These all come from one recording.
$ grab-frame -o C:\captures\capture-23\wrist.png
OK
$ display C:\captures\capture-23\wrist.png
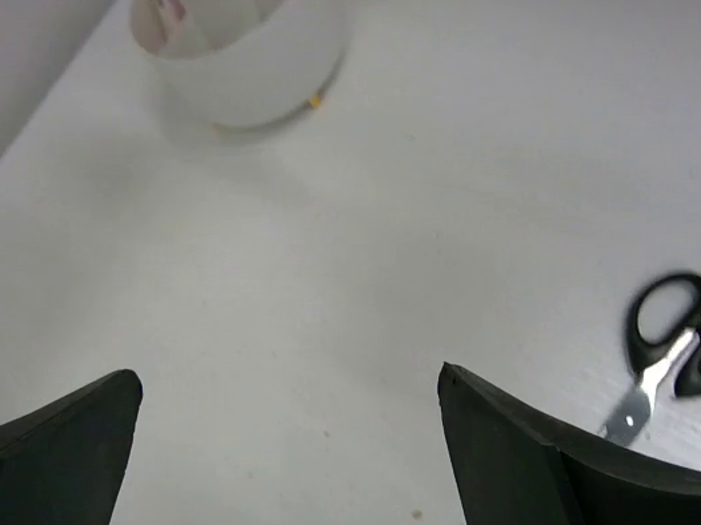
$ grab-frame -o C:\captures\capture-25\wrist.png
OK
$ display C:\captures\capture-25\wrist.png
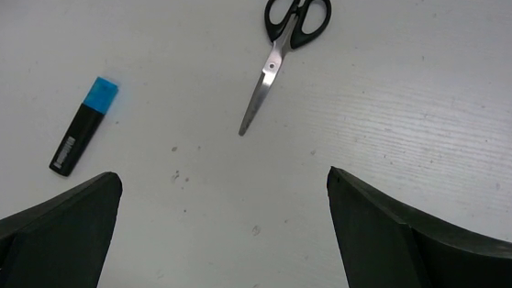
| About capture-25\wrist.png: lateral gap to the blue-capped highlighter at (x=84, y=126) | Left 0.144 m. |
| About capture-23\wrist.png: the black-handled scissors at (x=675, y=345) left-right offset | Right 0.197 m. |
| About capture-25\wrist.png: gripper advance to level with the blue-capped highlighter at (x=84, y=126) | 0.155 m. |
